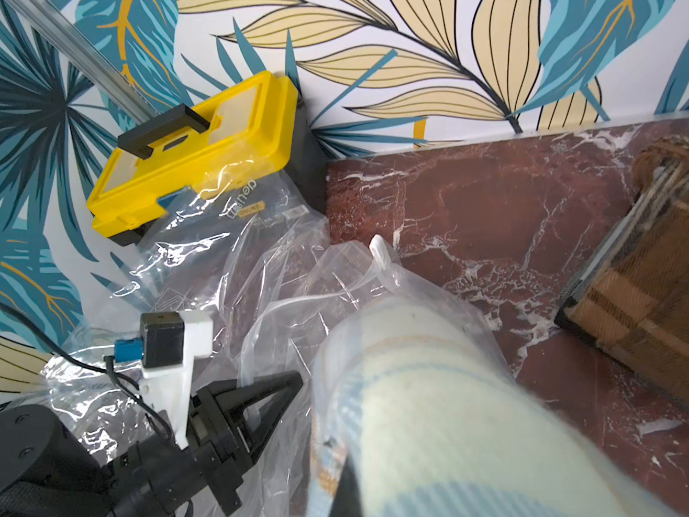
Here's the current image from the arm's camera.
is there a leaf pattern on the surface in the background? Yes, it's covered in a printed leaf pattern.
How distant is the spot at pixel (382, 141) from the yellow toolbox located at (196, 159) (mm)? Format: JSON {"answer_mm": 301}
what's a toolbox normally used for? storing and carrying tools
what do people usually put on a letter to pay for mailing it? a postage stamp
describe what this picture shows A black robot gripper is next to a pale striped fabric item in clear plastic, with a yellow and black toolbox, a brown plaid item and a leaf-patterned backdrop around it.
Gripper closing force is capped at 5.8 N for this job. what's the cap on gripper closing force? The gripper closing force is capped at 5.8 N.
